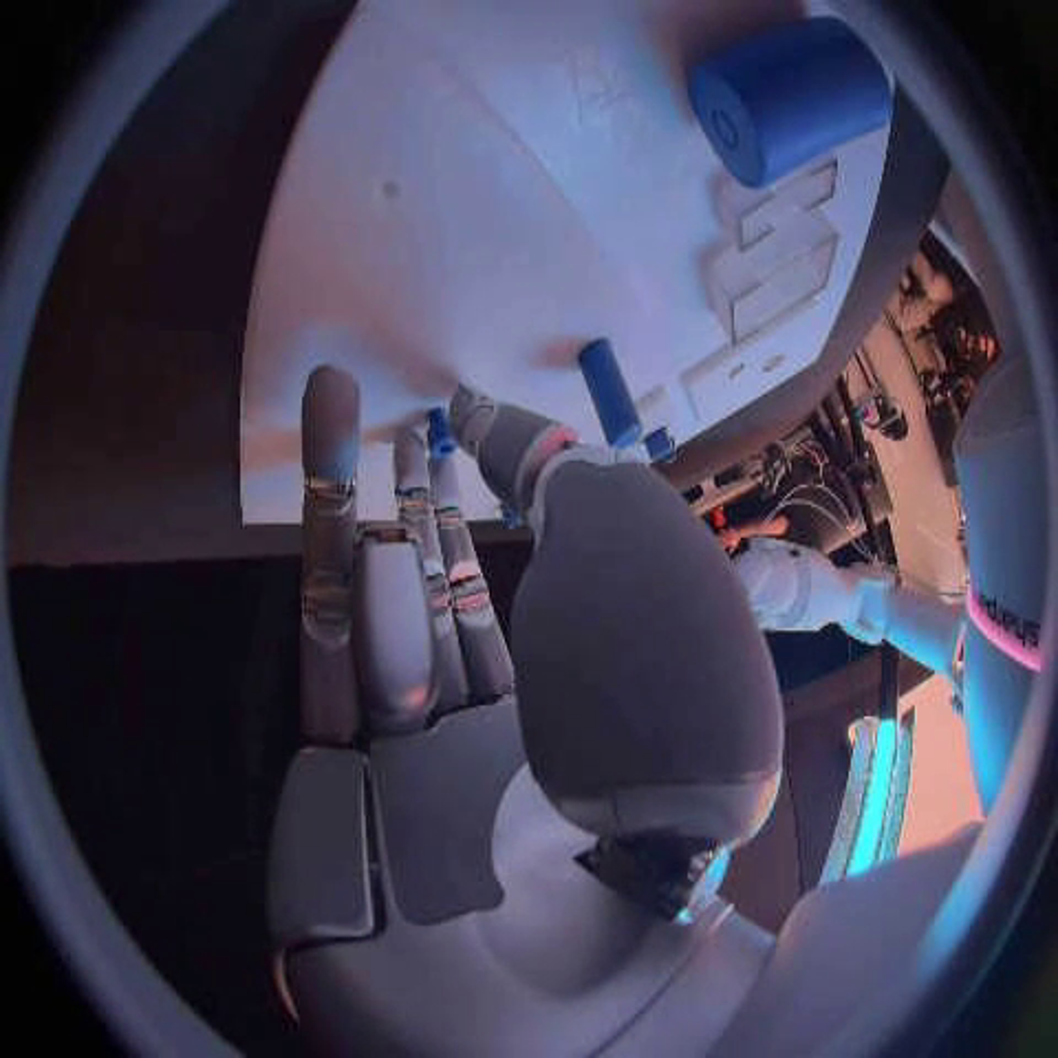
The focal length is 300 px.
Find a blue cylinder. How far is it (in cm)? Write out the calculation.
Location: (611, 397)
Edge pixels: (591, 342), (629, 445)
Size in pixels = √((629 − 591)² + (445 − 342)²) = 110 px
Actual size ≈ 4.2 cm
Depth = focal length × actual size ÷ size in pixels = 300 × 4.2 ÷ 110 = 11.5 cm
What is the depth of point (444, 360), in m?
0.116
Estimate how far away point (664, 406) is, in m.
0.209
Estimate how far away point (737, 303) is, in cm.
10.0
